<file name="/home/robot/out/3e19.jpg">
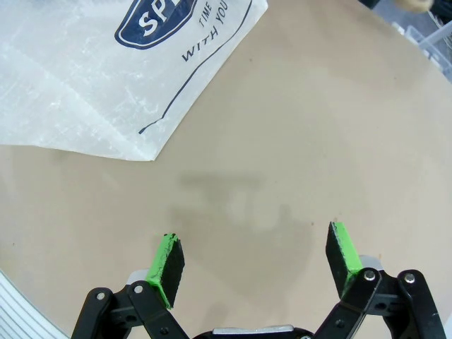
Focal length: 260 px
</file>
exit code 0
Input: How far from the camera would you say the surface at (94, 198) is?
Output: 26.2 cm
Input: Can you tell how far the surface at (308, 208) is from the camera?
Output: 25.7 cm
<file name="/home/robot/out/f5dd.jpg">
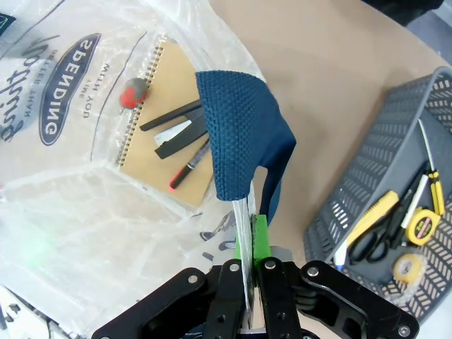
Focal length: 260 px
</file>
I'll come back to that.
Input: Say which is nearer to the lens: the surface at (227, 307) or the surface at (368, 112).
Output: the surface at (227, 307)
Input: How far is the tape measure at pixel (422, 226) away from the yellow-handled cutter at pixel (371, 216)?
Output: 9.8 cm
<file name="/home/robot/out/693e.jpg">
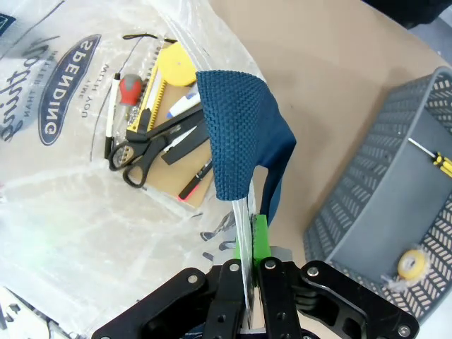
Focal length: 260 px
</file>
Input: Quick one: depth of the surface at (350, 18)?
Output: 27.6 cm
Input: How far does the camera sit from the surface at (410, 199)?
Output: 31.0 cm
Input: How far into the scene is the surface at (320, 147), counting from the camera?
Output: 31.9 cm
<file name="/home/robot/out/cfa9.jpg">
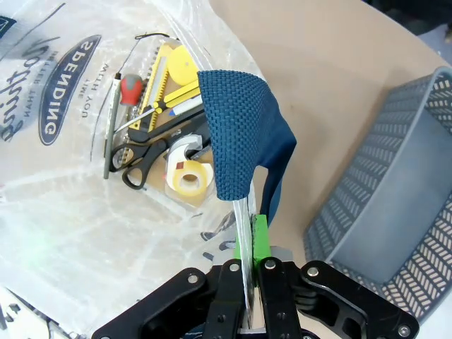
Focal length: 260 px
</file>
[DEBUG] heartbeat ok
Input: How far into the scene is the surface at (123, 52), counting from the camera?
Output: 28.8 cm
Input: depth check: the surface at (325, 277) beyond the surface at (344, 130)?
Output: no
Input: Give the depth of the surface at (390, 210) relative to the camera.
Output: 32.9 cm
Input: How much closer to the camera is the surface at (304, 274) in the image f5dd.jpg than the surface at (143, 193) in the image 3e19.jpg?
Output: 16.6 cm
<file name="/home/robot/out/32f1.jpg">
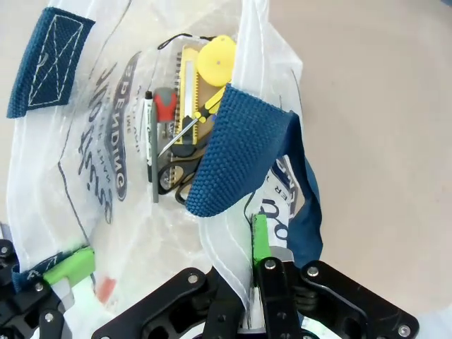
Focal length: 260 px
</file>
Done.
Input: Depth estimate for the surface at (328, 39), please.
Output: 30.2 cm
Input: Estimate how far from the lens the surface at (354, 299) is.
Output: 7.7 cm
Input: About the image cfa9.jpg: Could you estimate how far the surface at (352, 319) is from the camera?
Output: 7.4 cm
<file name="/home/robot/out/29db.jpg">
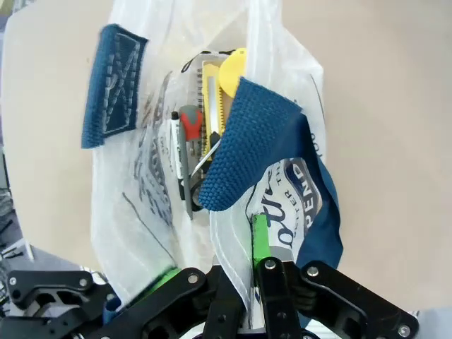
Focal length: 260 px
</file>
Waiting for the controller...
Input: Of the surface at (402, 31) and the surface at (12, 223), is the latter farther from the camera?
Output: yes
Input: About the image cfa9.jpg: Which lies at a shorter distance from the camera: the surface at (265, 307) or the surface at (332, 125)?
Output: the surface at (265, 307)
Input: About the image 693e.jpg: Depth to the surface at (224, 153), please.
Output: 9.4 cm
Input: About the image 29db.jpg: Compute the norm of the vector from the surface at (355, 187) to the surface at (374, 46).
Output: 20.2 cm
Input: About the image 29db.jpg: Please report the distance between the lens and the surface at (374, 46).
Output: 28.1 cm
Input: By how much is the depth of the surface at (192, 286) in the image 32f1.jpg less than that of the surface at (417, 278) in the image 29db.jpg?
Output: 23.1 cm
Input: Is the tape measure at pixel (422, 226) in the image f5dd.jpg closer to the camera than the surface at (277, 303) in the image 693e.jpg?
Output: no
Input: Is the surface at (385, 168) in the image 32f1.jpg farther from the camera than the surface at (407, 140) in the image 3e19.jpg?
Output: yes
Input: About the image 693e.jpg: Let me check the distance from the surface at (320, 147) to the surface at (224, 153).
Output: 26.0 cm
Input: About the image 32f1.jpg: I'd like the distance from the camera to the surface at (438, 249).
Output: 32.6 cm
